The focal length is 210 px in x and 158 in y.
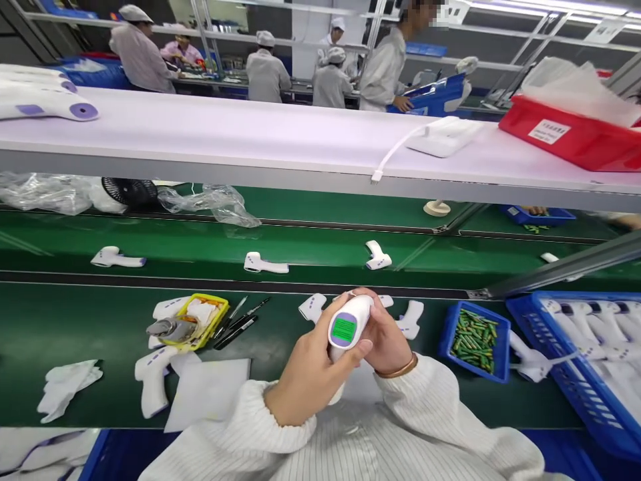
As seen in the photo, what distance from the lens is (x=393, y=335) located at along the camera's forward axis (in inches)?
10.05

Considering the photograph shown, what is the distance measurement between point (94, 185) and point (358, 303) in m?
1.076

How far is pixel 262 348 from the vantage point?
1.672ft

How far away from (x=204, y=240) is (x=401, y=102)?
1.832 m

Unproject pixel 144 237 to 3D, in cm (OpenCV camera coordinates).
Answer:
(-71.2, -1.5, 83.4)

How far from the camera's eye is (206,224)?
3.174 feet

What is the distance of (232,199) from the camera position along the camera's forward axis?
858 mm

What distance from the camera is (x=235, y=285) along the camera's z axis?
64.2cm

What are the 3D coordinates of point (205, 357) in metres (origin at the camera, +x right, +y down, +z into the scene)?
(-0.277, 0.375, 0.497)

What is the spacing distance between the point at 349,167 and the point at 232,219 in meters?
0.651

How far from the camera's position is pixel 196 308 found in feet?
1.685

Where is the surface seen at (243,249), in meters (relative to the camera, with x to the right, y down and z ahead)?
(-0.301, 0.045, 0.810)

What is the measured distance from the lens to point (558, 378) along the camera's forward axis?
20.65 inches

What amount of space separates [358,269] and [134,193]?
89.9cm

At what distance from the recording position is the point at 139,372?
44.2 centimetres

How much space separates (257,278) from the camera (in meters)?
0.662
